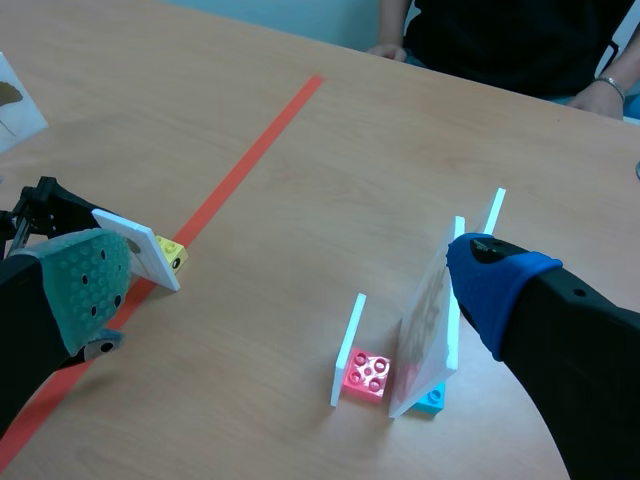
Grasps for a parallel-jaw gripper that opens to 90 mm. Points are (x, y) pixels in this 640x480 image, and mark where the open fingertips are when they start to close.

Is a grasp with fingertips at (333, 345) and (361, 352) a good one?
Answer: Yes

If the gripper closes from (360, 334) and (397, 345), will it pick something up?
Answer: No

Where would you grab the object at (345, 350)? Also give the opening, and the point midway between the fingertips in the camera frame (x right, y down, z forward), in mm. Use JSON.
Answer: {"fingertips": [[329, 339], [367, 351]], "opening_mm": 28, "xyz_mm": [15, 76, 276]}

